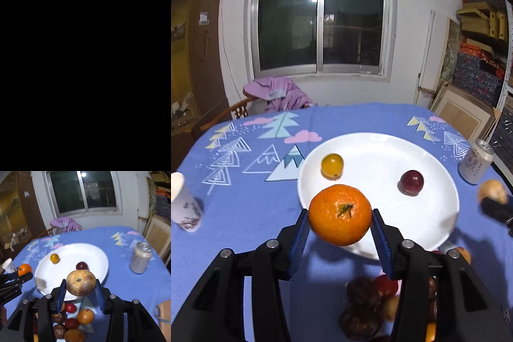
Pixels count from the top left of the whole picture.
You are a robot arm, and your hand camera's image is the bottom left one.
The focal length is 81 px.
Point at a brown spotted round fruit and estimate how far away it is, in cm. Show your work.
Location: (80, 283)
Endpoints: (66, 283), (96, 283)
Apparent size = 96 - 66 = 30 px
Physical size ~ 4.2 cm
Distance from the camera = focal length * physical size / apparent size = 81 * 4.2 / 30 = 11.3 cm
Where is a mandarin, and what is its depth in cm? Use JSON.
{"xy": [24, 269], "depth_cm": 16.5}
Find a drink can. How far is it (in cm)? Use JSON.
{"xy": [139, 260], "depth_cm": 18.9}
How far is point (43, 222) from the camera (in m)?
1.273
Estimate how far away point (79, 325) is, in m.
0.142
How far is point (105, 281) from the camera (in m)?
0.231
